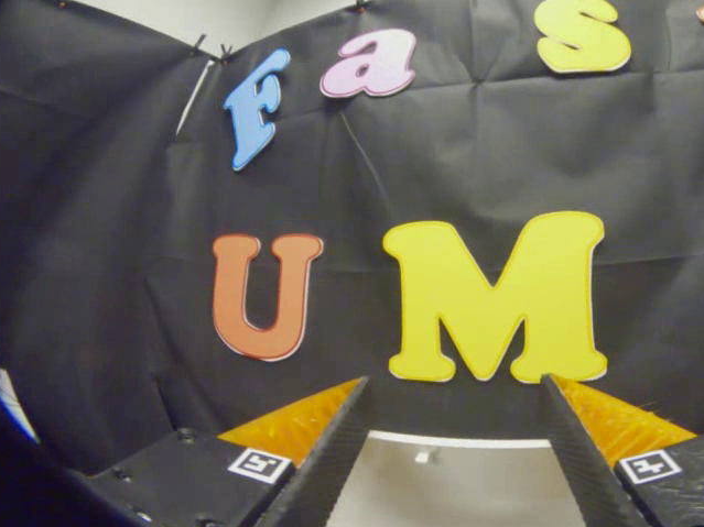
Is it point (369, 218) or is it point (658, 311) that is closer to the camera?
point (658, 311)

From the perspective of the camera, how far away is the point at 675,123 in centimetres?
32.4

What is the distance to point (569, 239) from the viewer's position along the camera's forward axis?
422 mm

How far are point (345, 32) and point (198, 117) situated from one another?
1.779 feet

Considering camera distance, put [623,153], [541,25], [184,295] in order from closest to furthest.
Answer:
1. [623,153]
2. [541,25]
3. [184,295]

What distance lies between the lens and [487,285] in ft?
1.582

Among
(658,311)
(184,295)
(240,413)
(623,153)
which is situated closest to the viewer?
(658,311)

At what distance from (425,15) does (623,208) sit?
25.29 inches

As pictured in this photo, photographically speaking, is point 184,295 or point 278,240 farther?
point 184,295

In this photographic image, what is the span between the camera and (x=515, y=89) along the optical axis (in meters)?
0.481

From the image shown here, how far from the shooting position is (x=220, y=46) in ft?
3.389

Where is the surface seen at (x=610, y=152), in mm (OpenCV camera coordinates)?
(383, -189, 393)

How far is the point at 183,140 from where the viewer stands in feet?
3.119

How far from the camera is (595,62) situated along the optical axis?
39.4cm

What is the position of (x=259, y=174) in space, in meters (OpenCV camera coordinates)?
(-0.223, -0.220, 0.764)

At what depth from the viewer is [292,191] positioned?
2.315ft

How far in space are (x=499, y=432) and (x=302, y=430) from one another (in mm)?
476

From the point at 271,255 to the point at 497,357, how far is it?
0.477 metres

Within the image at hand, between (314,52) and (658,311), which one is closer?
(658,311)

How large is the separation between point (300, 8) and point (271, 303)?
163.8 centimetres

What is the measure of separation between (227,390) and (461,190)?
0.713 metres

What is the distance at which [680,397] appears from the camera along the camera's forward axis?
0.301 meters

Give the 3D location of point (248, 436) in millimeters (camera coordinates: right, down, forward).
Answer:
(-43, 70, 109)
